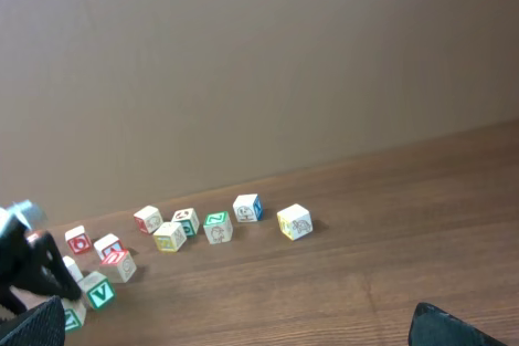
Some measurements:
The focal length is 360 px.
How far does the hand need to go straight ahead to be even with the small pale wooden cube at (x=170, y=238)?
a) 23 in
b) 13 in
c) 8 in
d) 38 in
b

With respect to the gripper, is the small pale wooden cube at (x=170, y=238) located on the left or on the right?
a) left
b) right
a

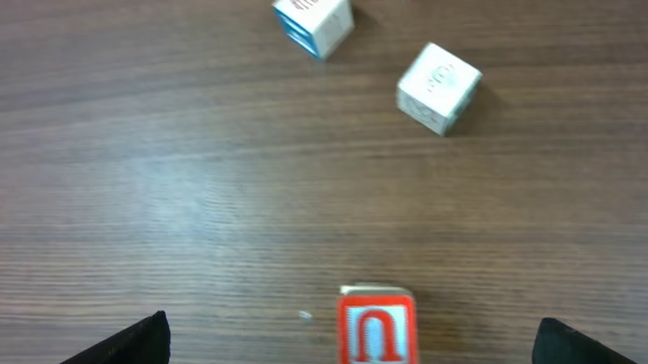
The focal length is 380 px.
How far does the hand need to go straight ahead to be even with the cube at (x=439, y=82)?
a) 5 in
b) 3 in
a

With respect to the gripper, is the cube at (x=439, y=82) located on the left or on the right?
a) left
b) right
b

